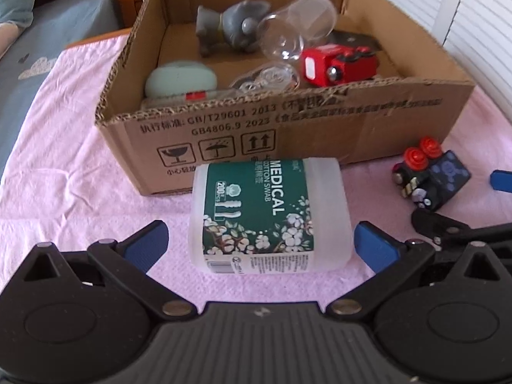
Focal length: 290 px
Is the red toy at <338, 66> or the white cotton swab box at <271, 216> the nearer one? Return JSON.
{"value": "white cotton swab box"}
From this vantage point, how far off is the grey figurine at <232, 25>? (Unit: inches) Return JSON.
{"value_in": 9.8}
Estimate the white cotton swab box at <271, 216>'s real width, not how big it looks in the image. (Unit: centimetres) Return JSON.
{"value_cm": 8.3}
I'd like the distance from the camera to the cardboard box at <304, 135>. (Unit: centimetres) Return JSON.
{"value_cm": 17.0}
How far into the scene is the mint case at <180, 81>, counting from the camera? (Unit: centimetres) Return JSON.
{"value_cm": 21.3}
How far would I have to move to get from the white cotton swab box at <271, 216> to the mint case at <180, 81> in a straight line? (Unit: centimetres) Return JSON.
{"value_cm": 13.1}
